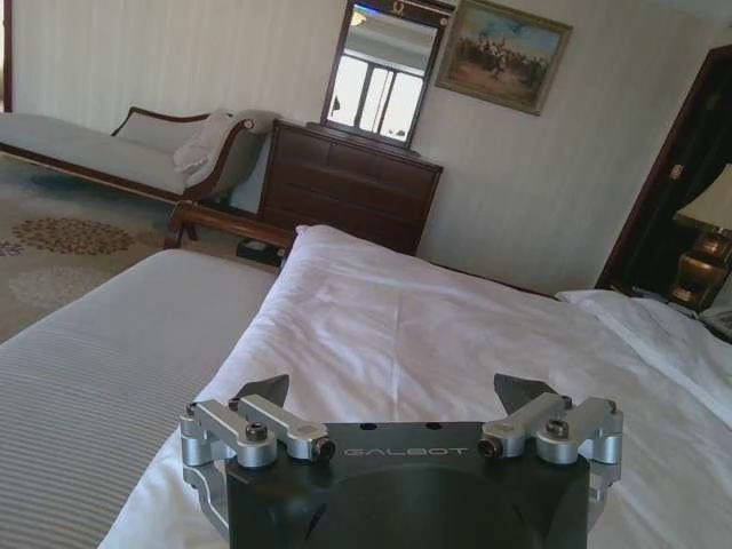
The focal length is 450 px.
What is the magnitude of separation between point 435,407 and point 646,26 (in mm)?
3513

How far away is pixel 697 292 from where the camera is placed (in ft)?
7.650

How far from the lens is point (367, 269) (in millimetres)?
1389

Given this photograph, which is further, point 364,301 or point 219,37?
point 219,37

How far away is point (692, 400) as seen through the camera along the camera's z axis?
113.9cm

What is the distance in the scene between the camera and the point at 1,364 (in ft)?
2.823

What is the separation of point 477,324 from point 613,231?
9.559ft

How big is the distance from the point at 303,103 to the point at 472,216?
1561 mm

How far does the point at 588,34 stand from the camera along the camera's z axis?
3.116 metres

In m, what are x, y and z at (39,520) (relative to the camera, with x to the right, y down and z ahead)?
(-0.447, 0.325, 0.607)

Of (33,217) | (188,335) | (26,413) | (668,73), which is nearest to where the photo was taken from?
(26,413)

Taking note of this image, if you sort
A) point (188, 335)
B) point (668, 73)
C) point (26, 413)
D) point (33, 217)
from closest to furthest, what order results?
point (26, 413), point (188, 335), point (33, 217), point (668, 73)

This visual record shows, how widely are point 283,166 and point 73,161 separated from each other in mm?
1321

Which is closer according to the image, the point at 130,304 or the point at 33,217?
the point at 130,304

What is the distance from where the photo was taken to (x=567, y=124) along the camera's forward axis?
331.5cm

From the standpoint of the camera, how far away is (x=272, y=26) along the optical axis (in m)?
3.193

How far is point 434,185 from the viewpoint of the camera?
3.052 metres

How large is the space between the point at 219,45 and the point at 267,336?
3107mm

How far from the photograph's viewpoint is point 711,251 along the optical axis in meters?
2.266

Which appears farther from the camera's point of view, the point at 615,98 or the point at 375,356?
the point at 615,98

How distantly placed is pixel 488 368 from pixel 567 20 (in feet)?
10.168

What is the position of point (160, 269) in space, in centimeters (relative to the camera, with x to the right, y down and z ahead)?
(-65.9, -3.8, 142.1)

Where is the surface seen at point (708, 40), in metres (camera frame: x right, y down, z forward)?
(2.343, -1.662, 3.093)
